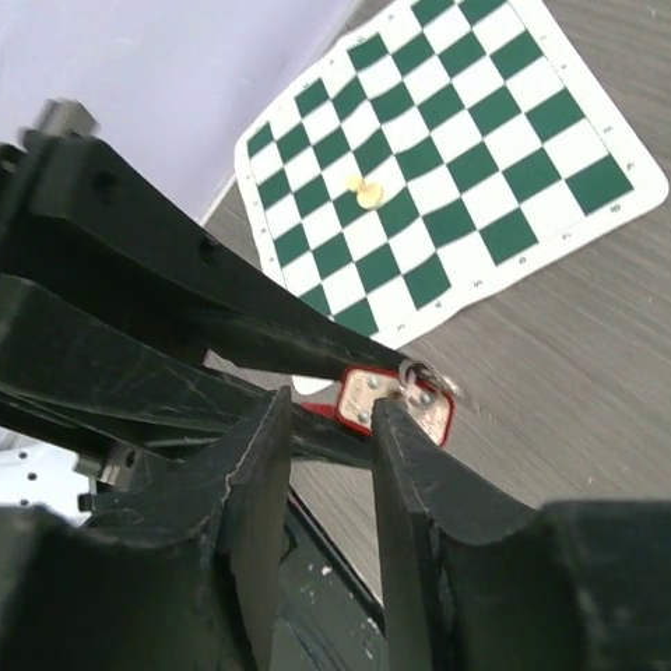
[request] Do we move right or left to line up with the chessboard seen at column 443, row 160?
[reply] right
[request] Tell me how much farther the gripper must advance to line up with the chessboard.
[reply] approx. 14.5 in
